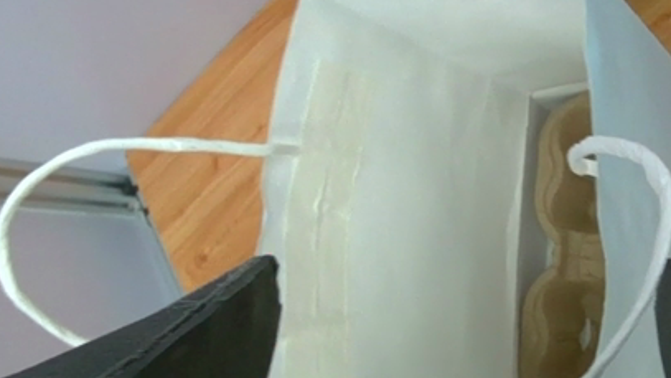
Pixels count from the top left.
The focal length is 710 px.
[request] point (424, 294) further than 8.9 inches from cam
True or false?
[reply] true
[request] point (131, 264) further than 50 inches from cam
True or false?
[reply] false
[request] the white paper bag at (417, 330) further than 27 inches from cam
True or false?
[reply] false
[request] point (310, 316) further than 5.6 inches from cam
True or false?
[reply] true
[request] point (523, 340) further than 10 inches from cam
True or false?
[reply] true
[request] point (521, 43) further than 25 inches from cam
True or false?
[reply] false
